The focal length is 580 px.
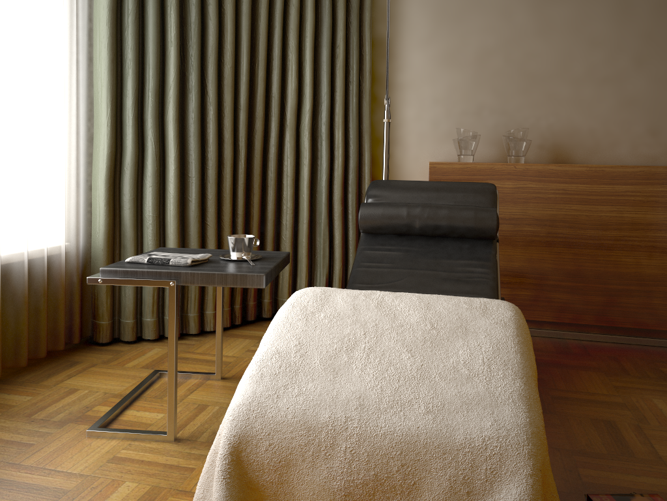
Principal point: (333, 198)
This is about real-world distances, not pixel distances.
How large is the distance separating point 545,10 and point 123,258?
2.68 metres

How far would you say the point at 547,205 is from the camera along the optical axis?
9.69 ft

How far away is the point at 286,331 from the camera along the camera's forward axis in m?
1.34

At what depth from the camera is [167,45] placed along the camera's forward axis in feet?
8.94

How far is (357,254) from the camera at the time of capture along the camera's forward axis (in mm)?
2378

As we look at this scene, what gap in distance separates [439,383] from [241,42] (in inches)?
88.4

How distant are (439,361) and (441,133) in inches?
95.8

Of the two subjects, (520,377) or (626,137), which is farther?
(626,137)

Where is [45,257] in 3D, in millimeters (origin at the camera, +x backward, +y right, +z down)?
(-2356, -1178, 240)

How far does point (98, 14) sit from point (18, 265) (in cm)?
116

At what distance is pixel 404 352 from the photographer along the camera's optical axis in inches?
49.1

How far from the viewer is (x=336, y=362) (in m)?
1.23

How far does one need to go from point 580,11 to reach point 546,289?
1.60m

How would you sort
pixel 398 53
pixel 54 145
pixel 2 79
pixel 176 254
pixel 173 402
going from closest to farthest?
pixel 173 402
pixel 176 254
pixel 2 79
pixel 54 145
pixel 398 53

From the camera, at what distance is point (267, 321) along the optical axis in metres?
3.17

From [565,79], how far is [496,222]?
148cm

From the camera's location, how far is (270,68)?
121 inches

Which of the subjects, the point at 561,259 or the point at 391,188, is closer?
the point at 391,188

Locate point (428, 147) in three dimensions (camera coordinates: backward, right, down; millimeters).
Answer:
(-3510, 582, -314)

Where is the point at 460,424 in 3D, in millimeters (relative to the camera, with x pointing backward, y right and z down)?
(-1063, 235, 417)

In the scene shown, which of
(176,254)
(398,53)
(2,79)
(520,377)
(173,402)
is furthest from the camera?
(398,53)

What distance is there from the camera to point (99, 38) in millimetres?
2593

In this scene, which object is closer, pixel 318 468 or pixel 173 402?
pixel 318 468
